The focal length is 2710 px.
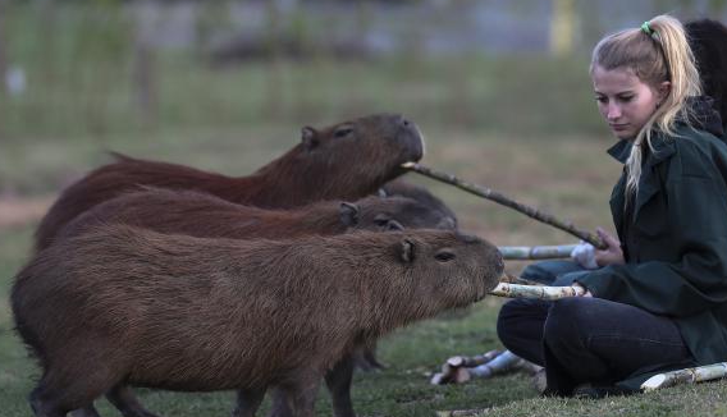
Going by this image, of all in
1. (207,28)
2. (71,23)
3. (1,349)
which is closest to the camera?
(1,349)

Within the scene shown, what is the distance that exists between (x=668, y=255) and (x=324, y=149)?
484 centimetres

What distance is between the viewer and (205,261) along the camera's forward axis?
1058cm

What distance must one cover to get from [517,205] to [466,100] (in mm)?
26152

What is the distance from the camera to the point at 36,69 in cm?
4355

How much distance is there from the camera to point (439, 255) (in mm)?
11092

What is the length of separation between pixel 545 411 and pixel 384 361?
474cm

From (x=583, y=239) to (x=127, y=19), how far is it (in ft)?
81.9

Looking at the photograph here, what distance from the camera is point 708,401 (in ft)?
31.8

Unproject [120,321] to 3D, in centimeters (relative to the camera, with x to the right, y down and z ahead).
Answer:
(-91, 42, 1013)

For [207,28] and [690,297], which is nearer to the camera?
[690,297]

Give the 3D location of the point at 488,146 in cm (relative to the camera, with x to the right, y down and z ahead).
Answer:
(148, -73, 3201)

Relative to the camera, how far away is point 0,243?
24.9 m

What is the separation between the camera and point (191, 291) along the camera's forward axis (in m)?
10.4

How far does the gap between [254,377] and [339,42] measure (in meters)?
36.8

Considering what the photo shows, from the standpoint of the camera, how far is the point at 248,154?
1255 inches

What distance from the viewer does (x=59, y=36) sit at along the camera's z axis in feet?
164

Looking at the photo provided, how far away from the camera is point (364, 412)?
40.3ft

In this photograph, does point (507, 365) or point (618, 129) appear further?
point (507, 365)

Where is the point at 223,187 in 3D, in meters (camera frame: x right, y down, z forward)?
(-0.74, -0.11, 14.27)

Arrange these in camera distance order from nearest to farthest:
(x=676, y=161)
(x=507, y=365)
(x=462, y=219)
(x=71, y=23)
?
(x=676, y=161)
(x=507, y=365)
(x=462, y=219)
(x=71, y=23)

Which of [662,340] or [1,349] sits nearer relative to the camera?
[662,340]

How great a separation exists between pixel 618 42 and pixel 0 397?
168 inches
